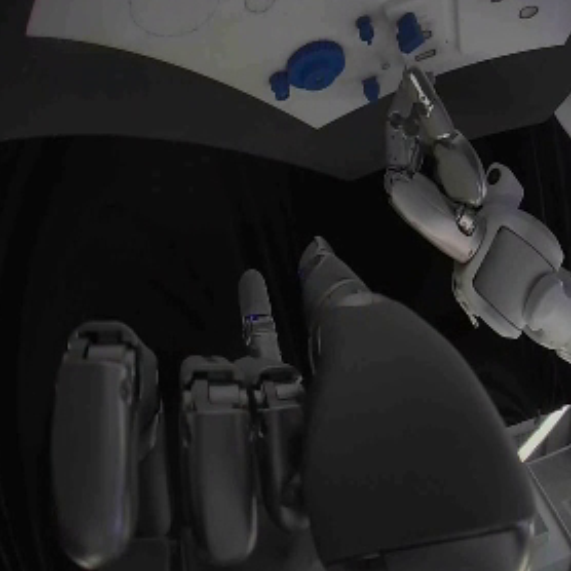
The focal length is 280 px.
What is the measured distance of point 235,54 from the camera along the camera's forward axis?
229mm

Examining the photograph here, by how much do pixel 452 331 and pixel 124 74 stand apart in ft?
4.007

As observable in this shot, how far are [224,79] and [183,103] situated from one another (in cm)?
5.5

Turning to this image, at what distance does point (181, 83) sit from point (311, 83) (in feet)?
0.442

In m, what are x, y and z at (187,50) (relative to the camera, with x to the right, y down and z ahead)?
(-0.087, -0.163, 0.204)

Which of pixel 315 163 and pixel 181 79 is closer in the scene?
pixel 181 79

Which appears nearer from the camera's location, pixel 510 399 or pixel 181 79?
pixel 181 79

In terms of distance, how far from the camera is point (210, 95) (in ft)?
0.935

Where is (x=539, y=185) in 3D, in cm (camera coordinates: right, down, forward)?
(120.4, -44.2, 95.8)

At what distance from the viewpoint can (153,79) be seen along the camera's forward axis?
0.224 m

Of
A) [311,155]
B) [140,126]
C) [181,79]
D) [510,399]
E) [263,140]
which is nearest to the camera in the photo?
[181,79]

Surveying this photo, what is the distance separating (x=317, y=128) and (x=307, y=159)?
15.6 centimetres

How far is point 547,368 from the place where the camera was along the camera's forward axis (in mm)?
946

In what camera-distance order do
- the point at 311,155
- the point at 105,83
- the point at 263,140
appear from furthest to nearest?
the point at 311,155 → the point at 263,140 → the point at 105,83

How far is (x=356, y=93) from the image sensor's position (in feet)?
1.153

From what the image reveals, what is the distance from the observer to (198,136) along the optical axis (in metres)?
0.369

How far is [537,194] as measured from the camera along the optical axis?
3.168 ft

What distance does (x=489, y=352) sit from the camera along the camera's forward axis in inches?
39.72

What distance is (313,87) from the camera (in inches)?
11.18

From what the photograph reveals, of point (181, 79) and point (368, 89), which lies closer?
point (181, 79)

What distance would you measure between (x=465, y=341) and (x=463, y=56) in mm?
1040

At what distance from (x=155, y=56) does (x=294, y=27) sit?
121 millimetres

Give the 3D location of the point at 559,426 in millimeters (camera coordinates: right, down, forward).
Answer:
(2647, 1018, 1660)
